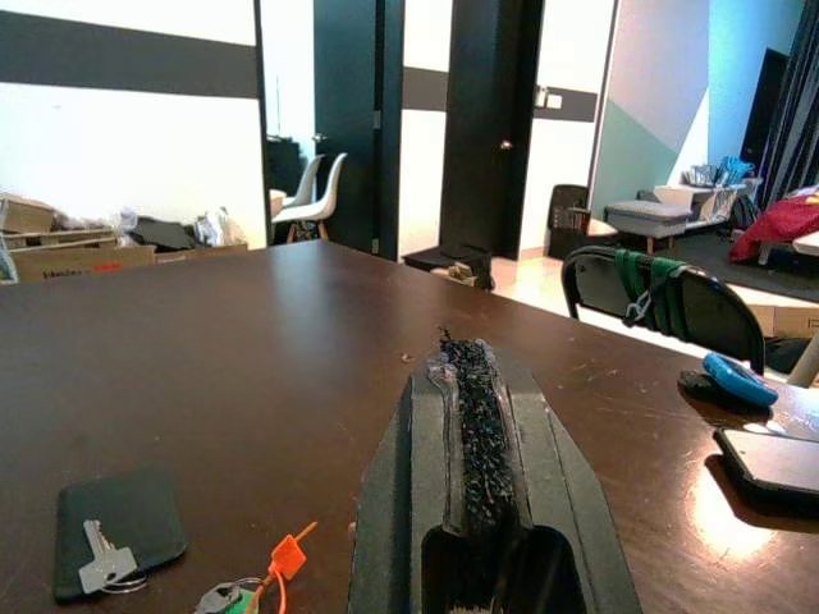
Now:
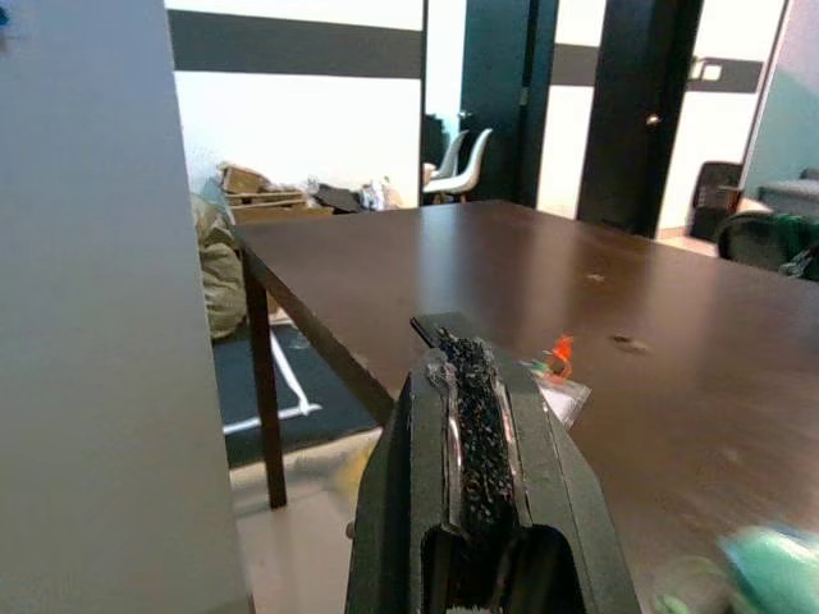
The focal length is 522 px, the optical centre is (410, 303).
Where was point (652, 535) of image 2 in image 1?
out of view
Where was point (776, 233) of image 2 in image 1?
[617, 271]
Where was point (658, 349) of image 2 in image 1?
hidden
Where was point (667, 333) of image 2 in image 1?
hidden
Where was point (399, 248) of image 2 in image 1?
[164, 322]
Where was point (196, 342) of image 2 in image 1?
out of view
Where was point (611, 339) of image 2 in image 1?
hidden
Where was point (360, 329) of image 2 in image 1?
out of view
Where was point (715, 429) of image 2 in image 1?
out of view
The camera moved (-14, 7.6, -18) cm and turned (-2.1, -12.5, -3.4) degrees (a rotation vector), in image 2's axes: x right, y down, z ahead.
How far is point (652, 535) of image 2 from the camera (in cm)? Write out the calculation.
Match in image 1: out of view, so can't triangulate
Estimated depth ~ 28.9 cm
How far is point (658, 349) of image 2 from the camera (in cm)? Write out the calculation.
Match in image 1: hidden, so can't triangulate
Estimated depth ~ 51.4 cm
